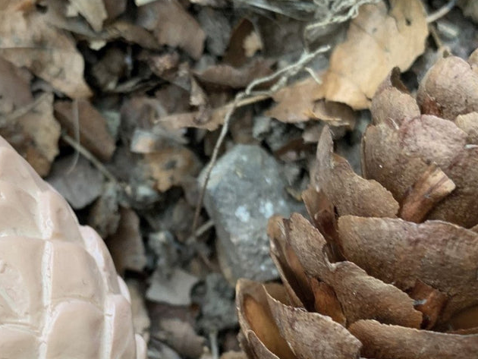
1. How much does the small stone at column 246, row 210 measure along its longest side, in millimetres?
Probably 22mm.
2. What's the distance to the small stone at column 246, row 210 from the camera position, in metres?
The camera is 0.171m from the small stone at column 246, row 210.
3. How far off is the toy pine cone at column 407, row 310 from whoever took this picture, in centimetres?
Approximately 12.8cm.
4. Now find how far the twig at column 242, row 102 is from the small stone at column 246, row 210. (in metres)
Somewhere around 0.018m.
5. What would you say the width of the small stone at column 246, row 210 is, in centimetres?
I'd estimate 1.5cm.
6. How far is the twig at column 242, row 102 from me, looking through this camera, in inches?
6.7in.
